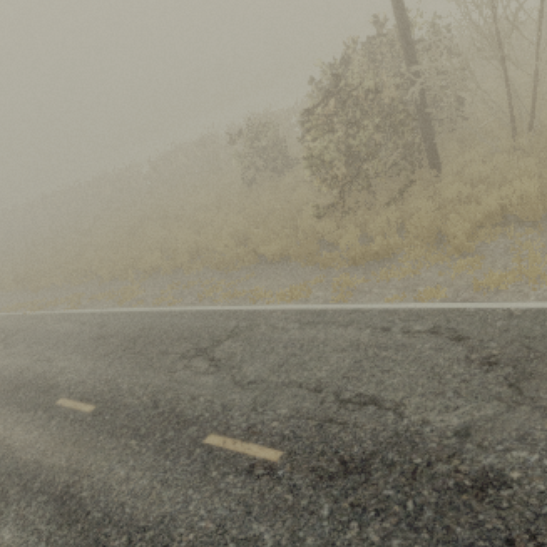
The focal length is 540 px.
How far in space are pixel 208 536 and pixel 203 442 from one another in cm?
184

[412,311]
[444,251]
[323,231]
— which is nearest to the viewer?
[412,311]

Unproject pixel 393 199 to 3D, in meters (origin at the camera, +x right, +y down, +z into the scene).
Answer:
(2.93, -1.68, 13.46)

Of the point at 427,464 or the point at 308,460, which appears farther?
the point at 308,460

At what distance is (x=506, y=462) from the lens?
506 cm

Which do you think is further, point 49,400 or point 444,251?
point 49,400

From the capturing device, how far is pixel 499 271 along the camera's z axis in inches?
352

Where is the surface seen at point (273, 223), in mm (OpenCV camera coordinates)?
(16, -1318, 15834)

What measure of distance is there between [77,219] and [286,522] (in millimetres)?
30518

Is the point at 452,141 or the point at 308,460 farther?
the point at 452,141

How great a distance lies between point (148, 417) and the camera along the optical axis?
888 centimetres

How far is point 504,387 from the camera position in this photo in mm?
6086

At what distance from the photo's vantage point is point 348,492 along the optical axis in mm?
5536

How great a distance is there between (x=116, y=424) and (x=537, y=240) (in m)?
7.92

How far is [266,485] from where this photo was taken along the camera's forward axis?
6.17 meters

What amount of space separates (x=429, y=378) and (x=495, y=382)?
86 cm

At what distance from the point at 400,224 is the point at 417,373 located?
6.33 meters

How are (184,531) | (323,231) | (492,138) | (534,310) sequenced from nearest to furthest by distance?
(184,531)
(534,310)
(323,231)
(492,138)

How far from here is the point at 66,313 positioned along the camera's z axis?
680 inches

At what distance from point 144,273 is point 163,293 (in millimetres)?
2645

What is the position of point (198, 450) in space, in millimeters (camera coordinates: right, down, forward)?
(-1087, 2563, 7414)

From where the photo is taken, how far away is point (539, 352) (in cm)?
643
